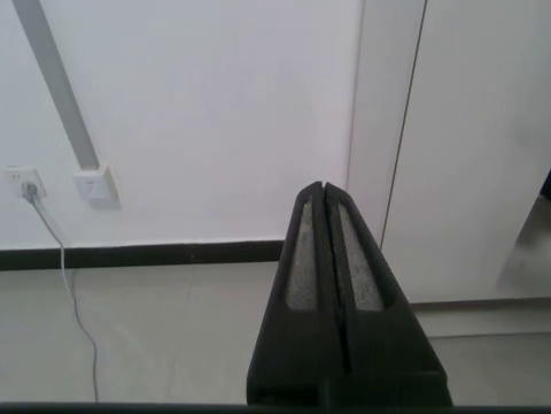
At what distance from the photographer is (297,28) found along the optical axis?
29.36 inches

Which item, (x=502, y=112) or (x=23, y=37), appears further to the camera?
(x=23, y=37)

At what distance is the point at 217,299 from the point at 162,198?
0.983 ft

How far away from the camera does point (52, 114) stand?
824mm

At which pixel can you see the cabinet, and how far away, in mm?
(478, 150), 582 mm

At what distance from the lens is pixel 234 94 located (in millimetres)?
815

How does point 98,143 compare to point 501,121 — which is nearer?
point 501,121

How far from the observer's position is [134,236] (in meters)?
1.020

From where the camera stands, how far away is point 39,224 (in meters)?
0.989

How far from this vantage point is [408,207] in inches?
25.38

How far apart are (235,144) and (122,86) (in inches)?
10.49

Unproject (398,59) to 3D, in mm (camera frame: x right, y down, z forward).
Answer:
(169, -202, 503)

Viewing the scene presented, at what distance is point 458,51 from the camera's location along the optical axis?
48.8cm

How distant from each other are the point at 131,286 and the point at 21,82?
54.6 cm

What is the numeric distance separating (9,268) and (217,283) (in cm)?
58.2

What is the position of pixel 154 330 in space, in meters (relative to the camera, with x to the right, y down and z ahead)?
(-0.302, 0.307, 0.933)

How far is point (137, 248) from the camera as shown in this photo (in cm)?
102.8

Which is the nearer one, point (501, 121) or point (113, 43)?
point (501, 121)
